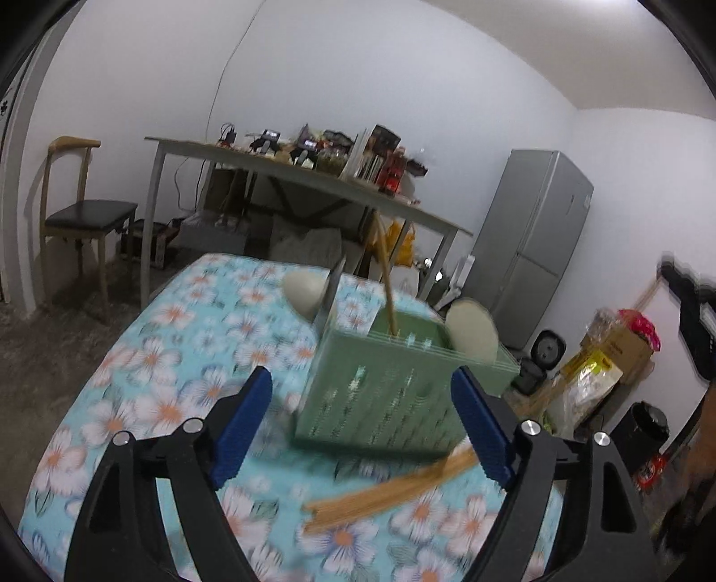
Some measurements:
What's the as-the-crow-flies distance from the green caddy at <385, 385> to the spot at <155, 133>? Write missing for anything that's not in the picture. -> 195 cm
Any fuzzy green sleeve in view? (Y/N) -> N
